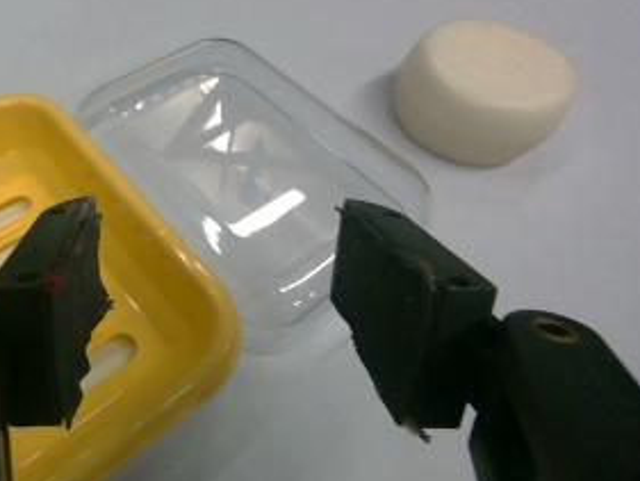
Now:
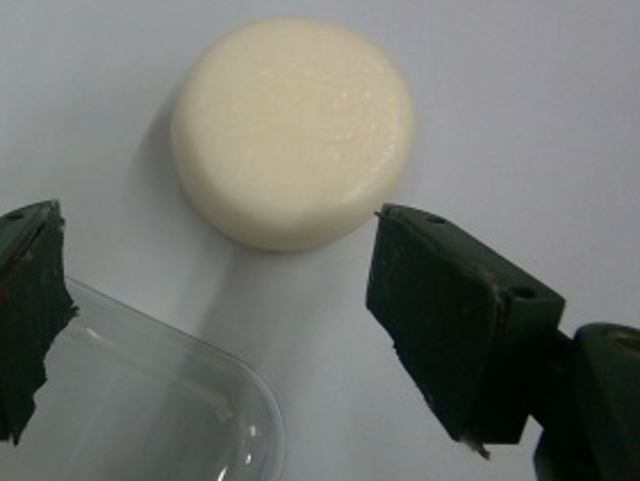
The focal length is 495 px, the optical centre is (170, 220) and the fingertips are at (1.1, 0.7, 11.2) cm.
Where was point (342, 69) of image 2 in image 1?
[532, 50]
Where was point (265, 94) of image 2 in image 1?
[476, 45]
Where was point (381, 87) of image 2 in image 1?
[556, 63]
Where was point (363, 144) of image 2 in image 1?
[540, 83]
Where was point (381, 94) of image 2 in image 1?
[555, 66]
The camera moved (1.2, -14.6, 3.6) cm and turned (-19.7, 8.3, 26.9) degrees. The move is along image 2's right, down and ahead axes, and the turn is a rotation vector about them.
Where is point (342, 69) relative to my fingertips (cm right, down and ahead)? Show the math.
In image 1: (532, 50)
Lens distortion: small
Corrected for the turn = (532, 50) rotated by (19.7, -8.3, -26.9) degrees = (337, -313)
Parallax in y = -313 - 69 = -382 px
Pixels from centre = -313 - 220 = -533 px
Depth = (focal length × move down - pixels from centre × move ahead) / parallax = (495 × (-14.6) - (-533) × 3.6) / (-382) = (-7227 - (-1918.8)) / (-382) = -5308.2 / (-382) = 13.9 cm
Right of the camera = (x - centre x) × depth / focal length = (342 - 170) × 13.9 / 495 = 4.8 cm
Down from the camera = (y - centre y) × depth / focal length = (69 - 220) × 13.9 / 495 = -4.2 cm
From the fingertips = (right, down, depth) - fingertips = (4.8, -4.2, 13.9) - (1.1, 0.7, 11.2) = (3.7, -4.9, 2.7) cm
Would the fingertips close on that exact spot? no
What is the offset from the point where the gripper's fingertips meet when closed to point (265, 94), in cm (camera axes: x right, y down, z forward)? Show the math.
In image 1: (476, 45)
Lens distortion: small
Corrected for the turn = (476, 45) rotated by (19.7, -8.3, -26.9) degrees = (278, -294)
Parallax in y = -294 - 94 = -388 px
Pixels from centre = -294 - 220 = -514 px
Depth = (focal length × move down - pixels from centre × move ahead) / parallax = (495 × (-14.6) - (-514) × 3.6) / (-388) = (-7227 - (-1850.4)) / (-388) = -5376.6 / (-388) = 13.9 cm
Right of the camera = (x - centre x) × depth / focal length = (265 - 170) × 13.9 / 495 = 2.7 cm
Down from the camera = (y - centre y) × depth / focal length = (94 - 220) × 13.9 / 495 = -3.5 cm
From the fingertips = (right, down, depth) - fingertips = (2.7, -3.5, 13.9) - (1.1, 0.7, 11.2) = (1.6, -4.2, 2.7) cm
Would the fingertips close on that exact spot? no
